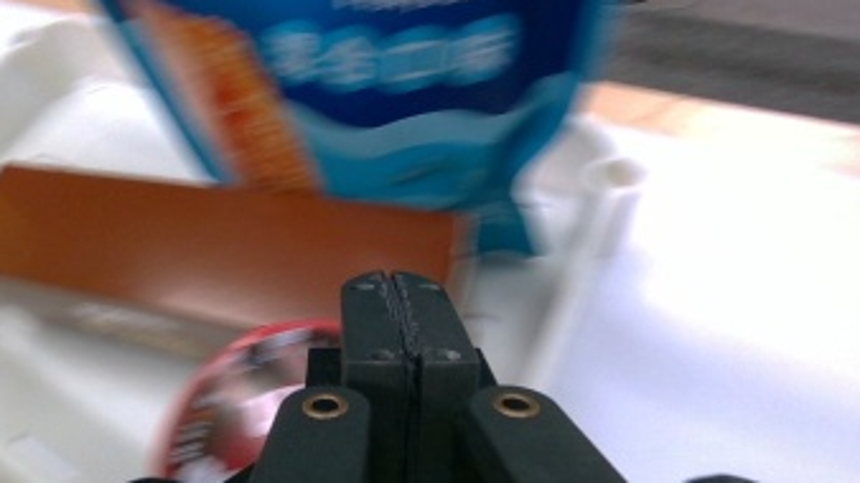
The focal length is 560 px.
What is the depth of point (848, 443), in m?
0.16
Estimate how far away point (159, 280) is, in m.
0.17
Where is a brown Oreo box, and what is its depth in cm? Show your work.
Pixel: (166, 263)
Opposite edges: (196, 354), (212, 190)
Size in pixels = sqrt((212 - 196)^2 + (354 - 190)^2) = 165 px
Physical size ≈ 5.7 cm
Depth = focal length * physical size / size in pixels = 560 * 5.7 / 165 = 19.3 cm
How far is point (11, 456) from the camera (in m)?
0.22
